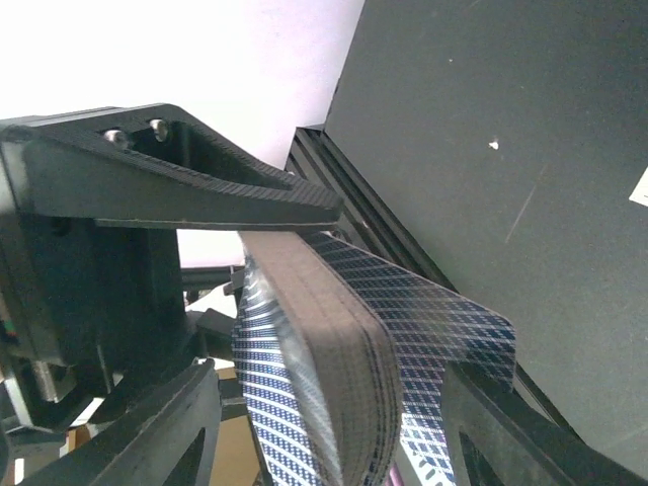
What's the depth of the surface at [555, 305] in this frame? No need to be exact.
Roughly 0.25 m.
I'd like the distance from the camera to the surface at [345, 455]. No need to be exact.
Estimated at 0.08 m.
camera to the surface at [108, 69] distance pls
No need to be exact.
The depth is 0.46 m.
Tell me how far into the scene the surface at [408, 368] sits, measured from the camera. No need to be exact.
Its depth is about 0.10 m.
From the viewpoint of this shot, is the surface at [592, 79] under 0.3 m away?
Yep.
How far is the surface at [330, 85] from me, looking through this camera? No need to be exact.
That's 0.57 m.
Distance from the surface at [108, 69] to the surface at [373, 215]? No need to be exact.
Looks like 0.35 m.
Measure how far the surface at [555, 305] and the surface at [592, 79] are from each other. No need to be exact.
Somewhere around 0.14 m.
